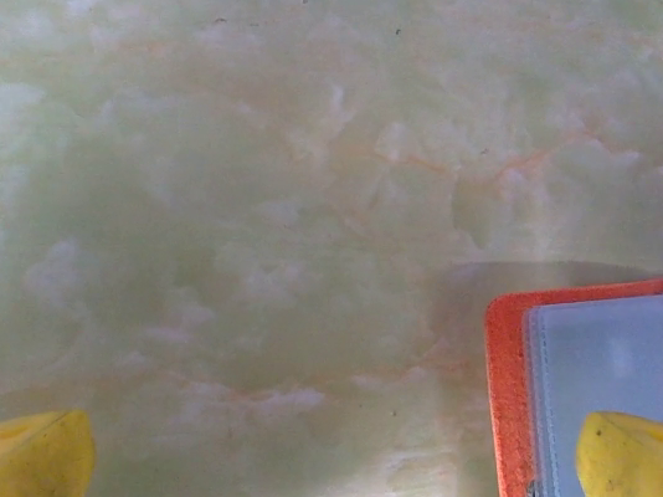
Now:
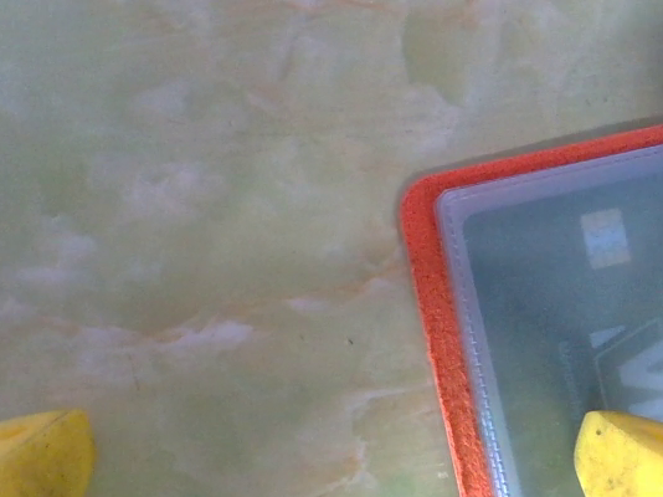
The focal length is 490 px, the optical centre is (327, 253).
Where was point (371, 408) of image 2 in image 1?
[402, 466]
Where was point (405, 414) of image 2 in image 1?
[425, 472]
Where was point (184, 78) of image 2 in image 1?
[299, 196]
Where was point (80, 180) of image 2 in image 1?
[208, 261]
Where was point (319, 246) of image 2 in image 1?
[380, 338]
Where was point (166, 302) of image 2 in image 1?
[262, 368]
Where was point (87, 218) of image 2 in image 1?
[209, 292]
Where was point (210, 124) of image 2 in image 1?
[314, 234]
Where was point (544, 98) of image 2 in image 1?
[536, 253]
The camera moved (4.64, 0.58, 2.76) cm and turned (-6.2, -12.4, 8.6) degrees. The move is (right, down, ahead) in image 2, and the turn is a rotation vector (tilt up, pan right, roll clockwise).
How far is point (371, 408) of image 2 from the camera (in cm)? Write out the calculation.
In image 1: (402, 466)
Lens distortion: small
Without the rotation = (402, 466) rotated by (6.2, 12.4, -8.6) degrees = (539, 395)
Shift in x = 539 − 371 = 168 px
Pixels from centre = 539 − 327 = 212 px
Depth = (focal length × move right − pixels from centre × move ahead) / shift = (490 × 4.64 − 212 × 2.76) / 168 = (2273.6 − 585.12) / 168 = 1688.48 / 168 = 10.1 cm
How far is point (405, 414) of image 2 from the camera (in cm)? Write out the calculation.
In image 1: (425, 472)
Lens distortion: small
Without the rotation = (425, 472) rotated by (6.2, 12.4, -8.6) degrees = (565, 400)
Shift in x = 565 − 405 = 160 px
Pixels from centre = 565 − 327 = 238 px
Depth = (focal length × move right − pixels from centre × move ahead) / shift = (490 × 4.64 − 238 × 2.76) / 160 = (2273.6 − 656.88) / 160 = 1616.72 / 160 = 10.1 cm
